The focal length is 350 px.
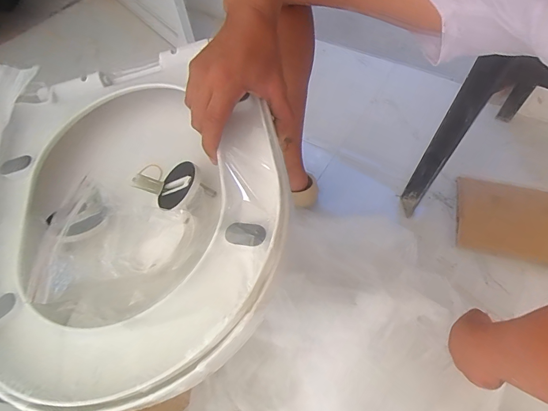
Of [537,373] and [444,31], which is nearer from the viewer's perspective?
[537,373]

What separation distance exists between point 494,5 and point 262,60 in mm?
245

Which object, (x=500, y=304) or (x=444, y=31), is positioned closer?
(x=444, y=31)

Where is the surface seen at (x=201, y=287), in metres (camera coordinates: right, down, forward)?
(-0.058, 0.068, 0.301)

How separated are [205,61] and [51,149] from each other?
21.3 centimetres

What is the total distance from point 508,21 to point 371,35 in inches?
36.91

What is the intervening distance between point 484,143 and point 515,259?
36.4 centimetres

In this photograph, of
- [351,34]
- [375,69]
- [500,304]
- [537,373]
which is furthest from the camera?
[351,34]

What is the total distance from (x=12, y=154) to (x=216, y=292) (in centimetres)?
32.1

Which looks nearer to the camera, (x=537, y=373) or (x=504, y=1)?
(x=537, y=373)

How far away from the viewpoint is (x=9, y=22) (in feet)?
3.96

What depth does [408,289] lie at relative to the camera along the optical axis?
21.17 inches

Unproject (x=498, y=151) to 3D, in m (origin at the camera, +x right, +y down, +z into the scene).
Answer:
(0.600, -0.144, 0.872)

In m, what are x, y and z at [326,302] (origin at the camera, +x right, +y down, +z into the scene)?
(0.086, 0.156, 0.562)

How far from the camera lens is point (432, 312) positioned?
53.3cm

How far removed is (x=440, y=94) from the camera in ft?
3.16

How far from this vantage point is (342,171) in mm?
825

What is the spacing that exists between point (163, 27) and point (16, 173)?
800 mm

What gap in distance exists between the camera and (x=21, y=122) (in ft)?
1.50

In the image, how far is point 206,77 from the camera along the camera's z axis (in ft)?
1.15

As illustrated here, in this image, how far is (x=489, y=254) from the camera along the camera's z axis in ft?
2.20

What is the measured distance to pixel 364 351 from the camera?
504mm

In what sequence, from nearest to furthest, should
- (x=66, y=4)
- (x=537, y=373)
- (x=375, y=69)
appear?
(x=537, y=373) → (x=375, y=69) → (x=66, y=4)
